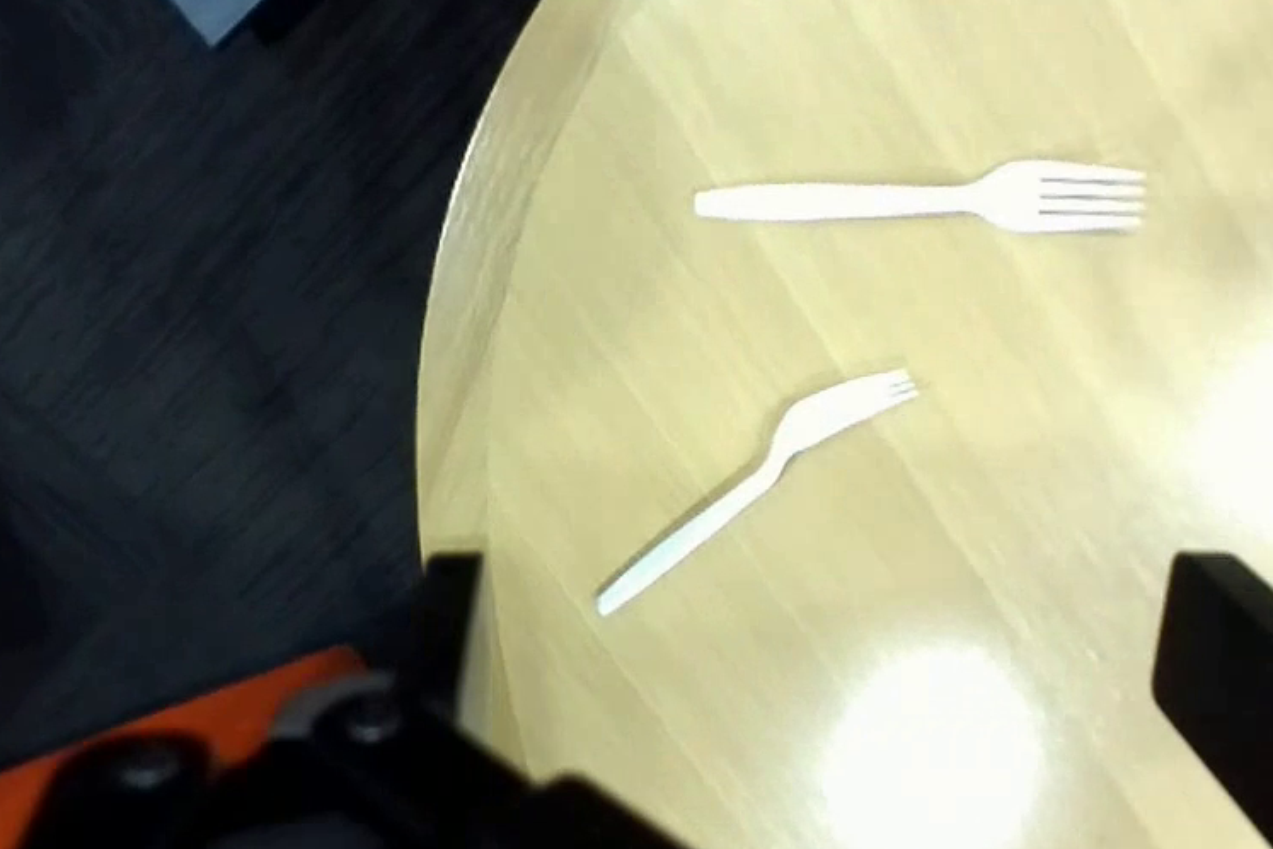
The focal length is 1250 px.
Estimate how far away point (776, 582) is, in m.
0.517
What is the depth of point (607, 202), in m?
0.481
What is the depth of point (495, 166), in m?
0.481
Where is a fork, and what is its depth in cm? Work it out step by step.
Position in the image: (1040, 196)
Edges: (696, 196), (1142, 196)
Size in the image = 1142 - 696 = 446 px
True size ≈ 16.3 cm
Depth = focal length · true size / size in the image = 1250 · 16.3 / 446 = 45.7 cm
